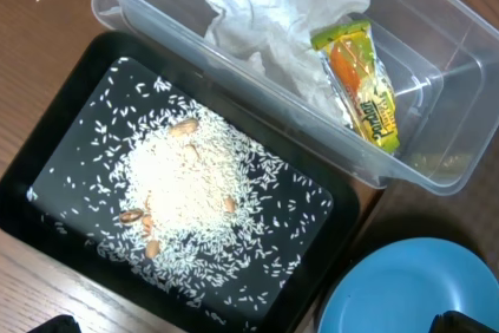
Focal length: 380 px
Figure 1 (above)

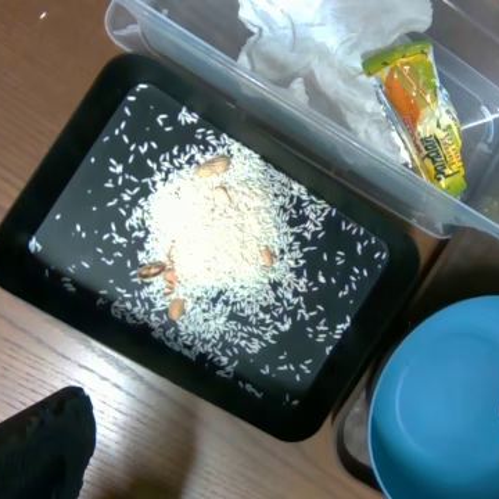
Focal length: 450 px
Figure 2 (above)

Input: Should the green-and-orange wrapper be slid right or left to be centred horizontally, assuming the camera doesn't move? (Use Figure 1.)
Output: left
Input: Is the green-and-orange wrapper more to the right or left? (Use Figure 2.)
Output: right
